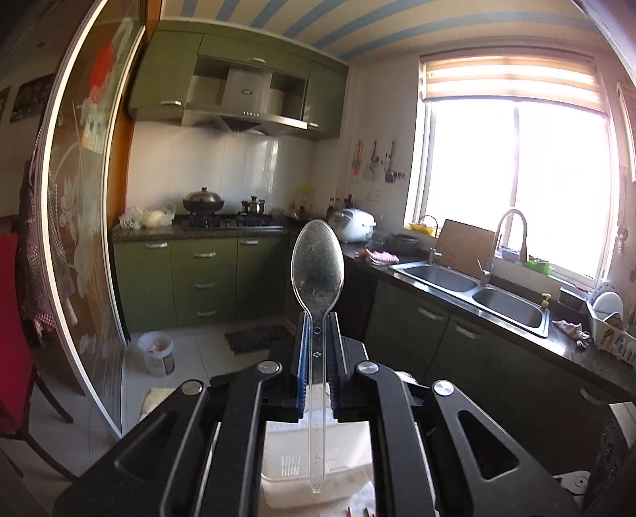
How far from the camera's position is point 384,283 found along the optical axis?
1.09m

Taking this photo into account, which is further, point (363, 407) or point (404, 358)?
point (404, 358)

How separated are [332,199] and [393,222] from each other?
597mm

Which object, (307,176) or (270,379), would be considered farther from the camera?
(307,176)

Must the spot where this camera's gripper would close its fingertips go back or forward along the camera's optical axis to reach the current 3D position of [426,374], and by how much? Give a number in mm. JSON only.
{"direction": "forward", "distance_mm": 764}

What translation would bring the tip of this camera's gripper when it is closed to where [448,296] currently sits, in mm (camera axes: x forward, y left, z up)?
(726, -520, -106)

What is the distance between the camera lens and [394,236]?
149.0 centimetres

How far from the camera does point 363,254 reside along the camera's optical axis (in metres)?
1.19

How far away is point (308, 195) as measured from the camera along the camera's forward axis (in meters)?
2.34

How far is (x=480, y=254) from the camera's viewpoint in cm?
111.4

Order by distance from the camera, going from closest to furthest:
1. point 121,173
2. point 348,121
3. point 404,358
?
point 404,358, point 121,173, point 348,121

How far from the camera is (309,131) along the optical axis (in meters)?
1.86

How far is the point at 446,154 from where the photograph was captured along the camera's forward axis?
1.40 meters

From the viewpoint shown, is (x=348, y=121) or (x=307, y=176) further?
(x=307, y=176)

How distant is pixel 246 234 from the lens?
64.21 inches

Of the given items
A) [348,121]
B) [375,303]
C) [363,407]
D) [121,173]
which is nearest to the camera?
[363,407]

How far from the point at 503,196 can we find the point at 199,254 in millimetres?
1943

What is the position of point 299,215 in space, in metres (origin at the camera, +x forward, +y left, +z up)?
(1.922, 0.133, 0.360)

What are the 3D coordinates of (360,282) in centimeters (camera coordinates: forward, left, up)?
(121.6, -22.3, -11.2)

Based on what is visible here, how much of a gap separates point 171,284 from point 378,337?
4.324 feet

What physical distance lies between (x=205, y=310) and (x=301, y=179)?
59.84 inches

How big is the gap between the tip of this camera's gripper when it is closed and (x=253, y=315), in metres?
1.86

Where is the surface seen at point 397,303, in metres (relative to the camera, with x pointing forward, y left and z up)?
(1.033, -0.360, -0.190)

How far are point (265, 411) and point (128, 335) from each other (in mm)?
1883

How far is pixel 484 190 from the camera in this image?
3.948 ft

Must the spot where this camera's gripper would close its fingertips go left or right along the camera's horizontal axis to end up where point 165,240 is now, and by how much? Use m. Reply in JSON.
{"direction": "left", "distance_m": 0.942}

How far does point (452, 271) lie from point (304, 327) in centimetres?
136.4
